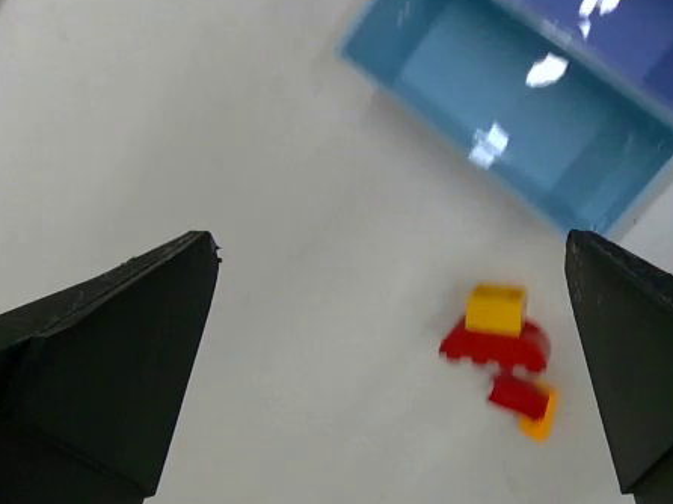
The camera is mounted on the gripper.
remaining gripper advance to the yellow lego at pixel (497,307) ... 7 cm
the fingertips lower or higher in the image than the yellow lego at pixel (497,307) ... higher
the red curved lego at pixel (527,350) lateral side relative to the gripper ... right
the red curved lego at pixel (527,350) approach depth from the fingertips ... 5 cm
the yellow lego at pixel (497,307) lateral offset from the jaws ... right 6 cm
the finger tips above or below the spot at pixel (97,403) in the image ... above
